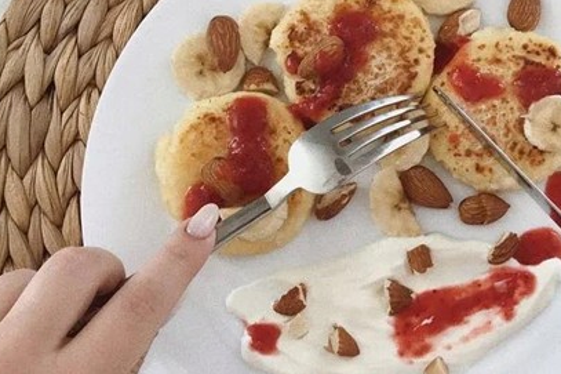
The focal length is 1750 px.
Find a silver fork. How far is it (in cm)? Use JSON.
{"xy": [337, 153], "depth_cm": 74.4}
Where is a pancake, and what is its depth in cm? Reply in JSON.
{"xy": [217, 142], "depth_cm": 75.4}
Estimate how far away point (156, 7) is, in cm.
77.1
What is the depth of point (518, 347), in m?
0.742
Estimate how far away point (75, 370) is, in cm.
66.2
